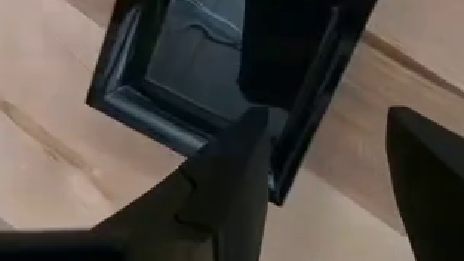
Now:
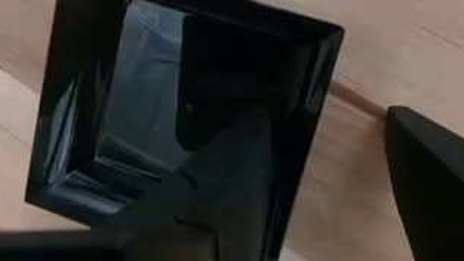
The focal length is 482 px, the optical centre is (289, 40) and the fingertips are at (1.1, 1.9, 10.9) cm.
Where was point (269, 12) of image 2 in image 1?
out of view
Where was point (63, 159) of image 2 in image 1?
[119, 73]
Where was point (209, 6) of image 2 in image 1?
out of view
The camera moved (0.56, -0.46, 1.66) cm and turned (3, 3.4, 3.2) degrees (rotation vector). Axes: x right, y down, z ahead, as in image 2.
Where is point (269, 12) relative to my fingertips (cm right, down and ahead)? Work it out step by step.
Same point in image 1: out of view, so can't triangulate
Depth by eye: about 10.3 cm
Right of the camera = (x - centre x) * depth / focal length = (269 - 289) * 10.3 / 482 = -0.4 cm
Down from the camera = (y - centre y) * depth / focal length = (12 - 40) * 10.3 / 482 = -0.6 cm
Offset = (right, down, depth) - fingertips = (-0.4, -0.6, 10.3) - (1.1, 1.9, 10.9) = (-1.5, -2.5, -0.6) cm
Would the fingertips close on that exact spot? no
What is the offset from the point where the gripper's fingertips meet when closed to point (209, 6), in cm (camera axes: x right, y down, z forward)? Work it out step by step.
Same point in image 1: out of view, so can't triangulate
Depth by eye: about 10.7 cm
Right of the camera = (x - centre x) * depth / focal length = (209 - 289) * 10.7 / 482 = -1.8 cm
Down from the camera = (y - centre y) * depth / focal length = (6 - 40) * 10.7 / 482 = -0.8 cm
Offset = (right, down, depth) - fingertips = (-1.8, -0.8, 10.7) - (1.1, 1.9, 10.9) = (-2.9, -2.7, -0.2) cm
Would the fingertips close on that exact spot? no
